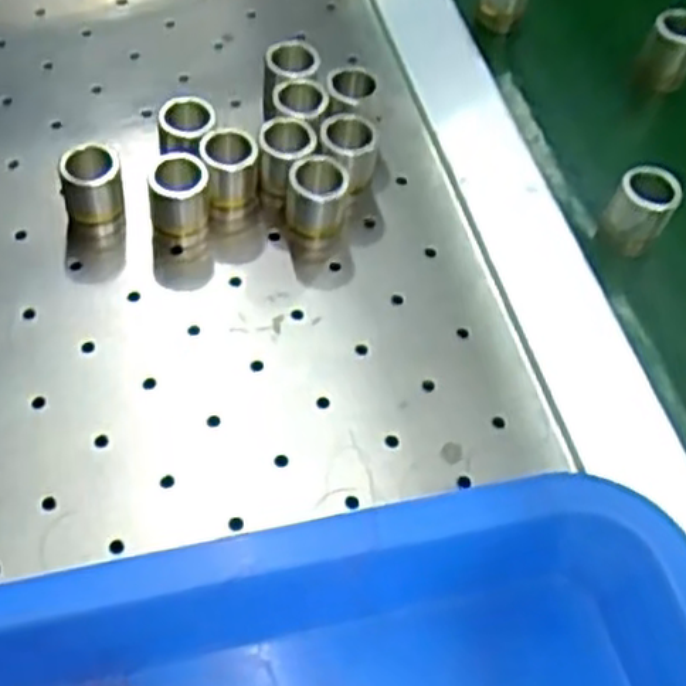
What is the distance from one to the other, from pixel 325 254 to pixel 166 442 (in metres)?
0.107

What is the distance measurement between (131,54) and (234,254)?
0.342 ft

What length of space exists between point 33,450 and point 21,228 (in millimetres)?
99

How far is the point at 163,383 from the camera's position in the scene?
34.7 centimetres

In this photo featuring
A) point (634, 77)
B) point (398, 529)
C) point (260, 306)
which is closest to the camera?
point (398, 529)

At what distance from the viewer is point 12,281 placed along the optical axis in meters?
0.370

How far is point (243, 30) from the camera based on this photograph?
45.6cm

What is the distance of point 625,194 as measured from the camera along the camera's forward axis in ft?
1.301

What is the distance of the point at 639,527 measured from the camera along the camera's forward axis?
0.307 meters

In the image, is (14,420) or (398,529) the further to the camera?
(14,420)

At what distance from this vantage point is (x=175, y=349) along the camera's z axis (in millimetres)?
359

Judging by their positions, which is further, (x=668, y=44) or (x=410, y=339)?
(x=668, y=44)

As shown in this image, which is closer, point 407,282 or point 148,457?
point 148,457

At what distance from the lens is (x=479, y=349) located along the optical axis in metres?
0.372

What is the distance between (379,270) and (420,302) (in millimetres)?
34

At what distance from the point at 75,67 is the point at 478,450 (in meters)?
0.242

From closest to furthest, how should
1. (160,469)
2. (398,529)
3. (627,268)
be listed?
(398,529)
(160,469)
(627,268)

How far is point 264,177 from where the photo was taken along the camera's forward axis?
383mm

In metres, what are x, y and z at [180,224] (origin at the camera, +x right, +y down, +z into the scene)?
(-0.061, -0.044, 0.367)

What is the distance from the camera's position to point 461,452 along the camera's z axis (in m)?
0.346

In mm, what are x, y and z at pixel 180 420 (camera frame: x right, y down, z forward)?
(-56, 27, 342)

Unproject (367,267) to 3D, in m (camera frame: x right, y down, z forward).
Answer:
(0.010, -0.032, 0.417)

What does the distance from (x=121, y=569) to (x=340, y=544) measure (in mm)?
64
